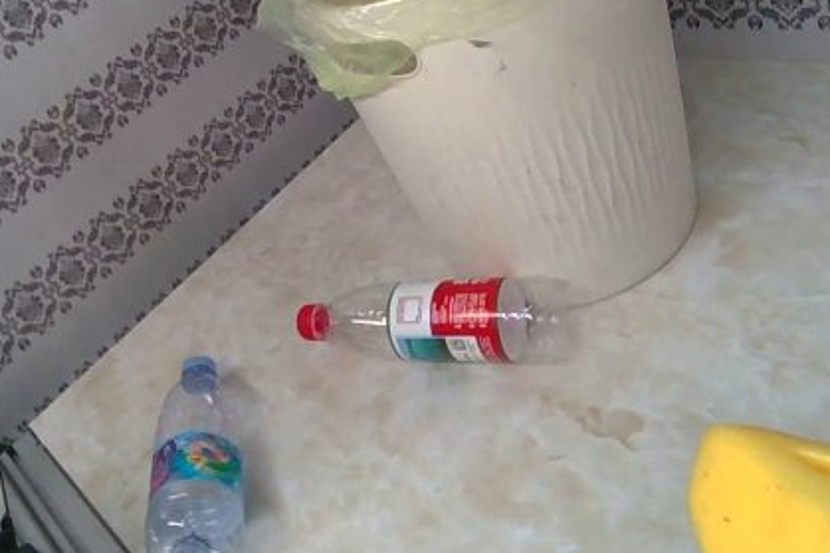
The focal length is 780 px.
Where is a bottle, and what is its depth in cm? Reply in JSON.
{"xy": [195, 524], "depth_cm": 53.8}
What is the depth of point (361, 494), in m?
0.564
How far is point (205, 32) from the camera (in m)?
0.942
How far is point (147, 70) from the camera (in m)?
0.905
